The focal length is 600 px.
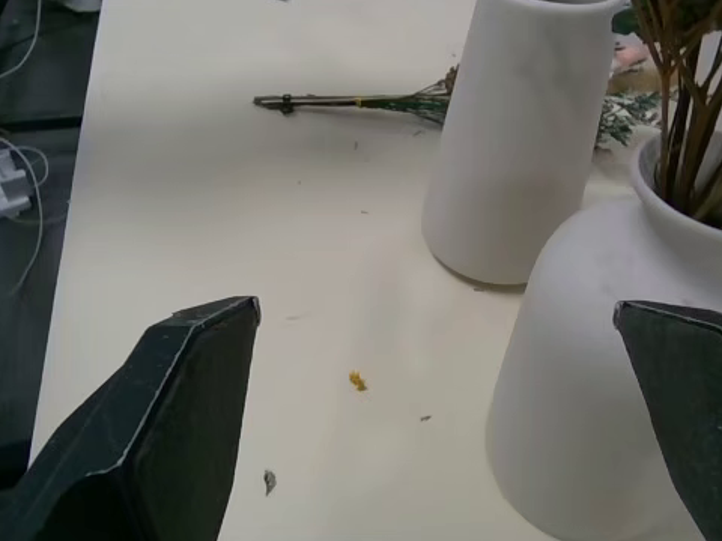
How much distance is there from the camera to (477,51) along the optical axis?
0.244 meters

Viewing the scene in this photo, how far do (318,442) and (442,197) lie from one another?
0.433ft

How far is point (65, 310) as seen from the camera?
0.949 feet

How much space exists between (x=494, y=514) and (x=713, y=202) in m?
0.142

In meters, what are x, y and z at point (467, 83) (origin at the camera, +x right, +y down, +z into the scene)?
(0.046, -0.082, 0.255)

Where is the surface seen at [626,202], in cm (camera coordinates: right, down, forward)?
(7.8, -2.0, 17.1)

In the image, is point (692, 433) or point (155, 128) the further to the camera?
point (155, 128)

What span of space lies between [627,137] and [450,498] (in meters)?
0.278

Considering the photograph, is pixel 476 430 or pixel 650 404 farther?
pixel 476 430

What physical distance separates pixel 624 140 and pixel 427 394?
239 millimetres

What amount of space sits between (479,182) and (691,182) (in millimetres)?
120

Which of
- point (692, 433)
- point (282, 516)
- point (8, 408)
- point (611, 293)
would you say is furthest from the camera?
point (8, 408)

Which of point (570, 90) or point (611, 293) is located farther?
point (570, 90)

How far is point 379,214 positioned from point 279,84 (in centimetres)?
16.0

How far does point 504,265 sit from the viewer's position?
293 mm

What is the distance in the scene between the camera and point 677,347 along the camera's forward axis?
84mm

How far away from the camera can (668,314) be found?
8.7 centimetres

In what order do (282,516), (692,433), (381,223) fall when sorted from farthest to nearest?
1. (381,223)
2. (282,516)
3. (692,433)

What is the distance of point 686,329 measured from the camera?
0.267 ft

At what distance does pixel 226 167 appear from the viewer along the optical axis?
371 millimetres

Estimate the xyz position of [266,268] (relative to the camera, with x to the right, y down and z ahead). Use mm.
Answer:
(-49, -1, 313)

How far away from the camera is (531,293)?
0.194 meters

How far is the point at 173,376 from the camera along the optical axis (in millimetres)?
68
